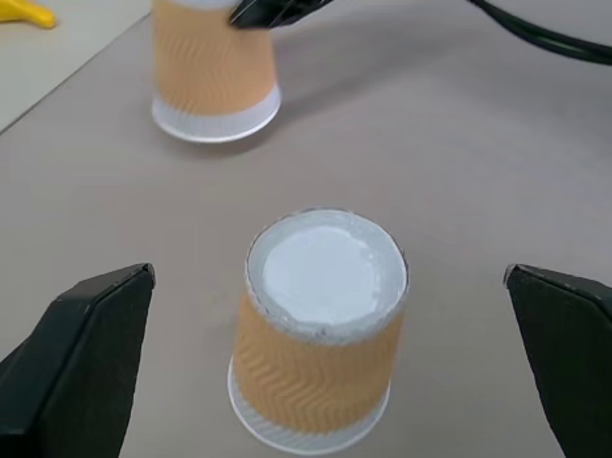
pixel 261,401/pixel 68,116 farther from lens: Pixel 68,116
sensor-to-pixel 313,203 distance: 11.6 inches
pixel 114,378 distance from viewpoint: 3.0 inches
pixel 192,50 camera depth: 10.6 inches
